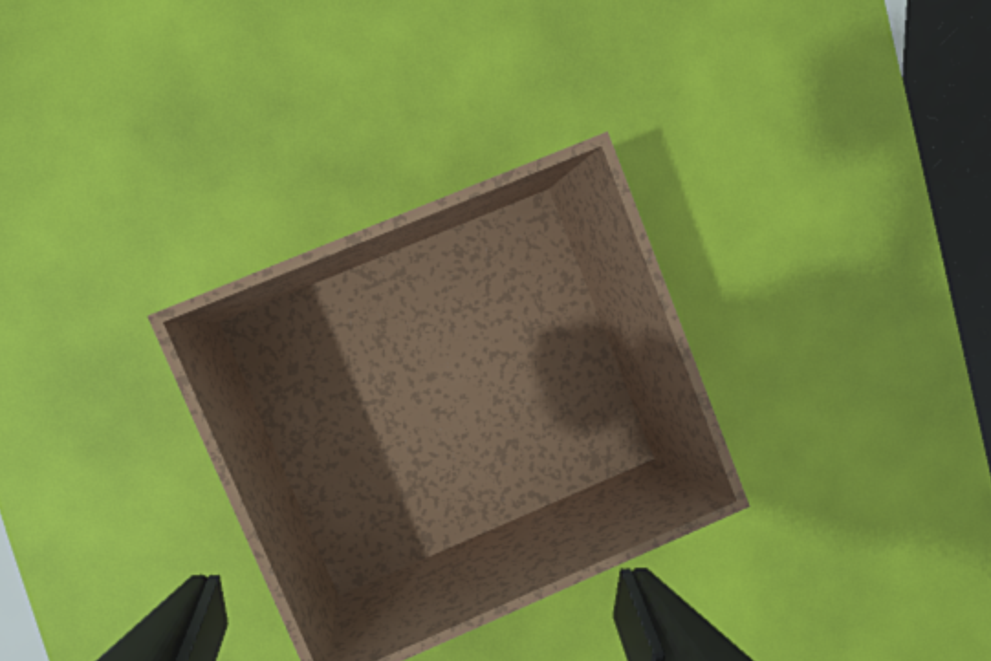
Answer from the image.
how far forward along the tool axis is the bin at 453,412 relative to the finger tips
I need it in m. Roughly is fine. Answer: 0.13 m
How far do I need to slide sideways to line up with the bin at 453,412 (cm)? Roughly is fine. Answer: right 1 cm
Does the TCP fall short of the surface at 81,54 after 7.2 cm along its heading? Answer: yes
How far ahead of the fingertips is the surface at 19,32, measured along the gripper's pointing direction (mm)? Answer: 180 mm
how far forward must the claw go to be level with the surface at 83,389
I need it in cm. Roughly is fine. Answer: 13 cm
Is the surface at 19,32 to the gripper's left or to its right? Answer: left
